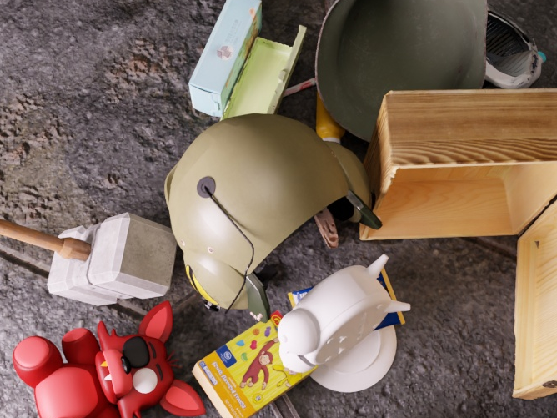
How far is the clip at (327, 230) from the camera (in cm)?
106.7
